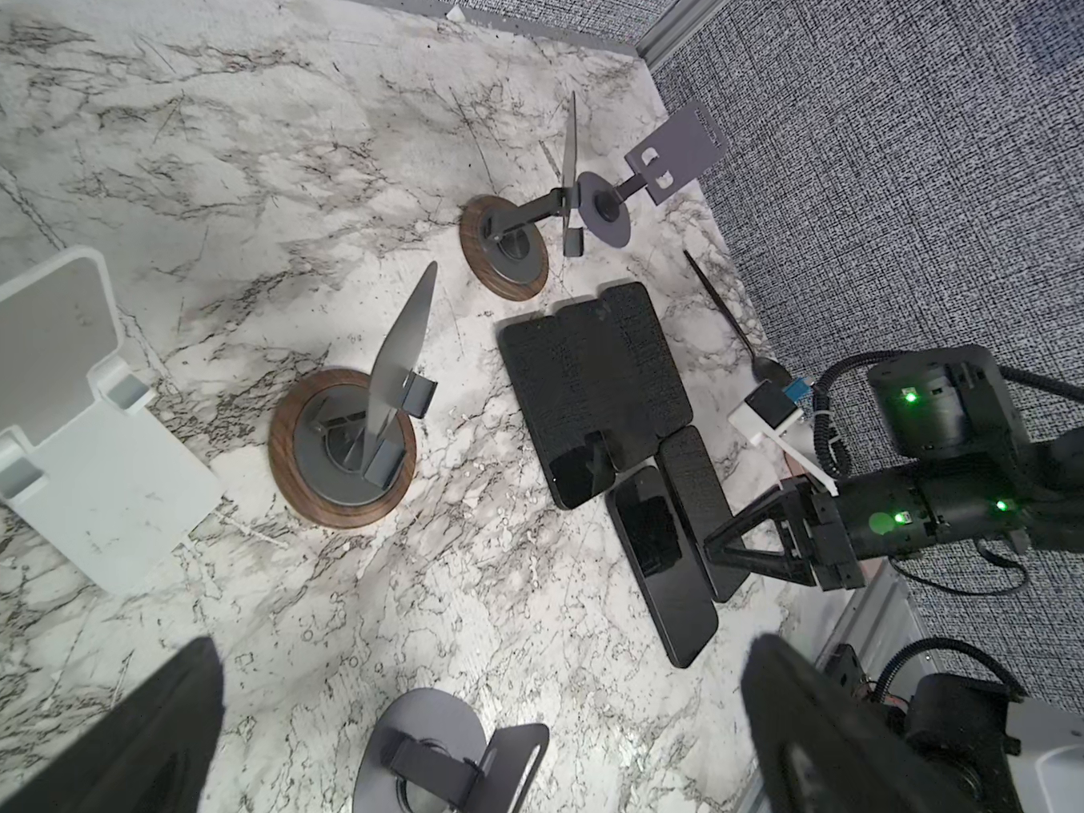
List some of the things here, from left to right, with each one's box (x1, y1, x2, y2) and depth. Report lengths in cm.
1. gray metal phone stand: [268, 263, 437, 528], 32.4 cm
2. black smartphone: [498, 316, 616, 509], 44.2 cm
3. black smartphone: [556, 300, 659, 471], 49.1 cm
4. black smartphone: [607, 466, 719, 668], 46.3 cm

